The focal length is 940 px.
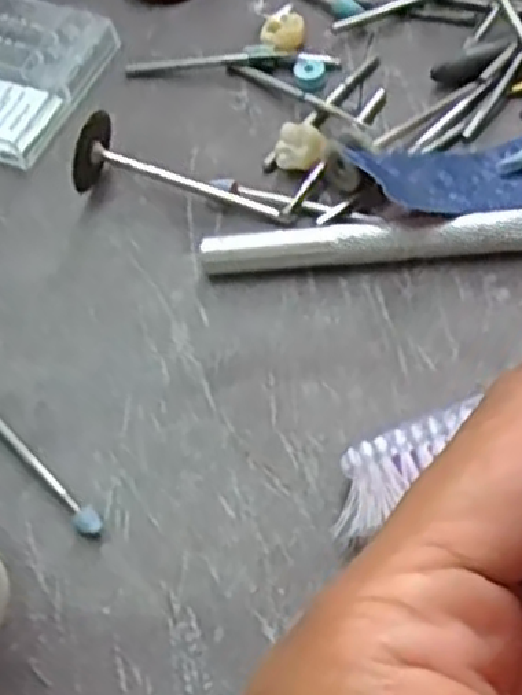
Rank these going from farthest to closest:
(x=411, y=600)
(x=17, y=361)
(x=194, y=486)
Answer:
(x=17, y=361)
(x=194, y=486)
(x=411, y=600)

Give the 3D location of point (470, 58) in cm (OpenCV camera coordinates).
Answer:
(4.8, -6.6, 21.6)

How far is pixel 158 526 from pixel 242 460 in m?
0.02

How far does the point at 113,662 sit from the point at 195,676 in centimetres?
1.4

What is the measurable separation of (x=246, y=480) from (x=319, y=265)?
4.9cm

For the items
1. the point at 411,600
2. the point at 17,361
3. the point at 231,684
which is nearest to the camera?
the point at 411,600

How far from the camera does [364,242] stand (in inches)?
7.47

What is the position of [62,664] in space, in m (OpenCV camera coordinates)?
(-0.033, 0.053, 0.157)

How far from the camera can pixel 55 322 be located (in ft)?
0.65

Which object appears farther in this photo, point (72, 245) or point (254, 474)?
point (72, 245)

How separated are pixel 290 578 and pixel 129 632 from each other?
28 mm

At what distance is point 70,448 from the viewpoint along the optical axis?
0.18m

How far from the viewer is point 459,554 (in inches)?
4.13

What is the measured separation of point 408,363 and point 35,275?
81mm

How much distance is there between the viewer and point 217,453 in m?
0.17

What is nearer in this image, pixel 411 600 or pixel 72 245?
pixel 411 600

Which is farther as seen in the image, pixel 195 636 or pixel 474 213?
pixel 474 213

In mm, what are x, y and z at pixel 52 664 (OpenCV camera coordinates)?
(-35, 53, 158)

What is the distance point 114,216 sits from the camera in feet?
0.69

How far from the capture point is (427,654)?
0.10 metres

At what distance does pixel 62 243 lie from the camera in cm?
20.8

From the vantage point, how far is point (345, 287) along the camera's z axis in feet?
0.63
